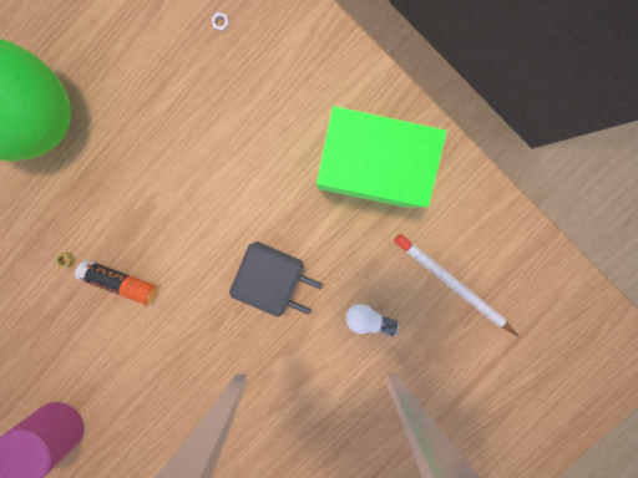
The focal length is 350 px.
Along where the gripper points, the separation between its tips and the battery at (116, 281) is 90 mm.
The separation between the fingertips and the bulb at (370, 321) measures 91 mm.
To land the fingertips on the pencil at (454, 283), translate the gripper 92 mm right, 18 mm up and 94 mm forward.
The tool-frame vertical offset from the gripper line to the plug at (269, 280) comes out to 22 mm up.
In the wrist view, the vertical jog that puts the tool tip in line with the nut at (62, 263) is 31 mm up.
